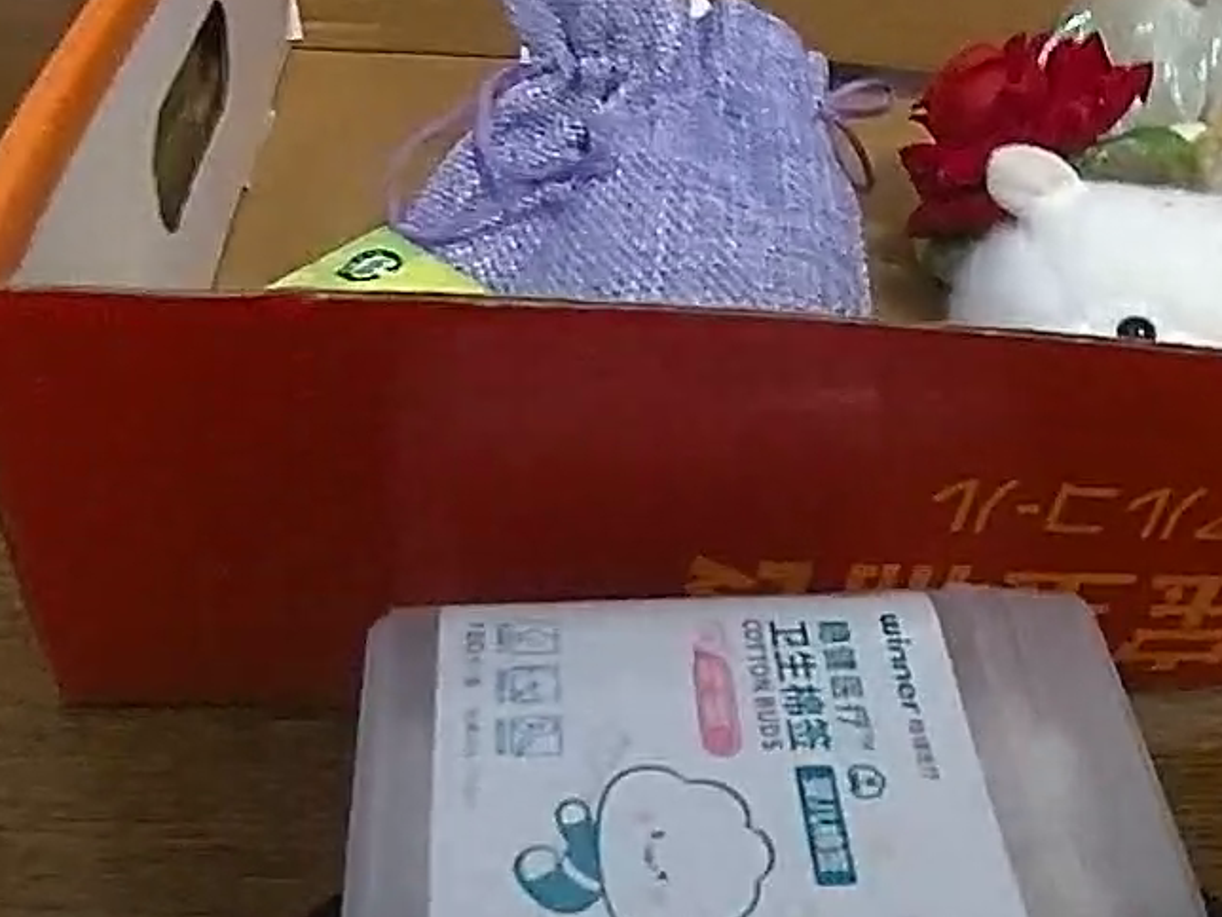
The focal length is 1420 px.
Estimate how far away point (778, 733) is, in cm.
13.7
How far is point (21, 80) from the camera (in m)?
0.314
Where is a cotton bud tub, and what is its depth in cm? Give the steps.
Pixel: (752, 889)
Edge pixels: (346, 908), (1191, 877)
Apparent size = √((1191 − 346)² + (908 − 877)²) = 846 px
Actual size ≈ 7.8 cm
Depth = focal length × actual size ÷ apparent size = 1420 × 7.8 ÷ 846 = 13.1 cm
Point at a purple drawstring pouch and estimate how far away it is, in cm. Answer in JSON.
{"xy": [657, 149], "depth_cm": 23.8}
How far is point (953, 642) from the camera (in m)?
0.147
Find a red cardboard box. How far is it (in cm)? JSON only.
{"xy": [980, 528], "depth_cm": 17.9}
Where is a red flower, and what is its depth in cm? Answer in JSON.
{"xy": [1018, 111], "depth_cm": 27.1}
